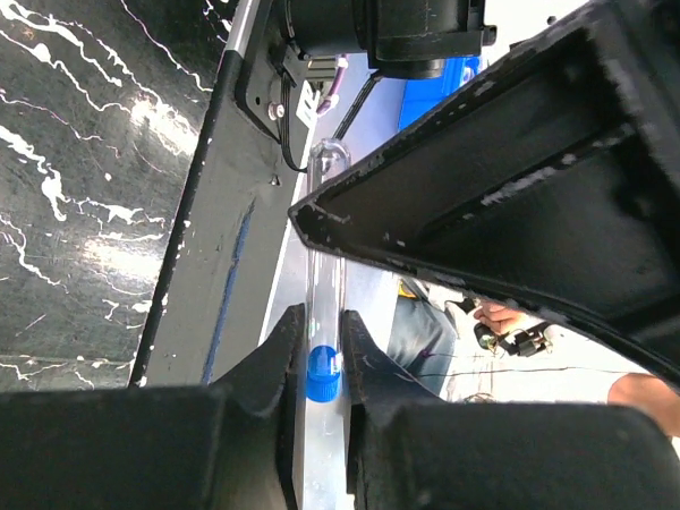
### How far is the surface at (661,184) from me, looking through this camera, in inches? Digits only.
3.3

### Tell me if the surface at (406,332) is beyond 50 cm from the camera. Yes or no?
Yes.

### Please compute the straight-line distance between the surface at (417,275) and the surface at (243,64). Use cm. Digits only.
25.7

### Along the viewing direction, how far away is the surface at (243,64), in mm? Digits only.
308

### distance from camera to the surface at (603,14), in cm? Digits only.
7.9

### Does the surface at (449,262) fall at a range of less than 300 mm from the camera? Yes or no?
Yes.

